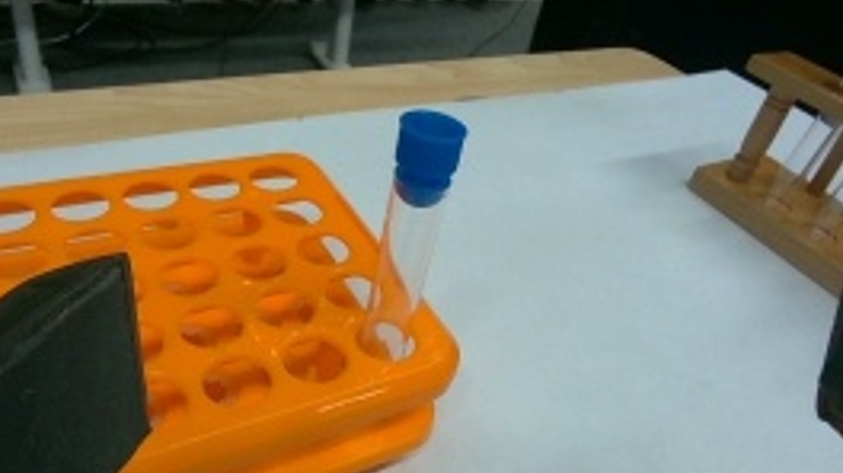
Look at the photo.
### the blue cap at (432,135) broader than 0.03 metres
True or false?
False.

